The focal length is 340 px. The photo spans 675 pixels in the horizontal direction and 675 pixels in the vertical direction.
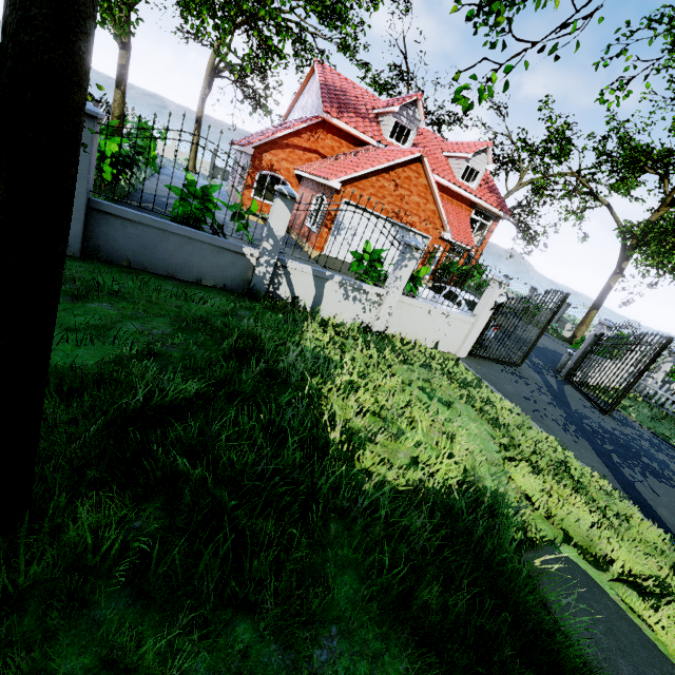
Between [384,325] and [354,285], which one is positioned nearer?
[354,285]

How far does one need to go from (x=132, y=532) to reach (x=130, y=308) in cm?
348

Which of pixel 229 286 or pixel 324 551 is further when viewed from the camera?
pixel 229 286

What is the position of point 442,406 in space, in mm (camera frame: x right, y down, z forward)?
(1877, 1235, 6035)

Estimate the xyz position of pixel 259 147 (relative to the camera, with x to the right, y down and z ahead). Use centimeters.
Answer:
(-410, -1006, 1784)

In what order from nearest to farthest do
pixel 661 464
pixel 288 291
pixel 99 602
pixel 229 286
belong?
1. pixel 99 602
2. pixel 229 286
3. pixel 288 291
4. pixel 661 464

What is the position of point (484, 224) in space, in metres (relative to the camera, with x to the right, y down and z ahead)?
(11.46, -8.83, 26.30)

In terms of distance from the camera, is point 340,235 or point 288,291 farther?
point 340,235

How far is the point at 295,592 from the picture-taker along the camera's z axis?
2227 mm

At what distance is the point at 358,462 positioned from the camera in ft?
12.6

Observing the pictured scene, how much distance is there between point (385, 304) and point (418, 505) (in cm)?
567

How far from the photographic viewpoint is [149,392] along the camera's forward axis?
3.54 meters

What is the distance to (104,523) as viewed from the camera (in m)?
2.23

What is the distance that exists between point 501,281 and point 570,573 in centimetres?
729

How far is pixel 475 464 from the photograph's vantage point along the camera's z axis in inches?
177

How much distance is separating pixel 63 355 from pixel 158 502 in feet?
6.86

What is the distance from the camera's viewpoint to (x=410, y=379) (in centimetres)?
638

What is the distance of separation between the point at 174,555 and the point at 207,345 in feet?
9.73

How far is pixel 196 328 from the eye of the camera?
16.8ft

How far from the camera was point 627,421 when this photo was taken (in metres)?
11.4

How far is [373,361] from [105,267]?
506 cm

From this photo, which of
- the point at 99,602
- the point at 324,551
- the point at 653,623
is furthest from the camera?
the point at 653,623

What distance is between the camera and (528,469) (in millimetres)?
5477
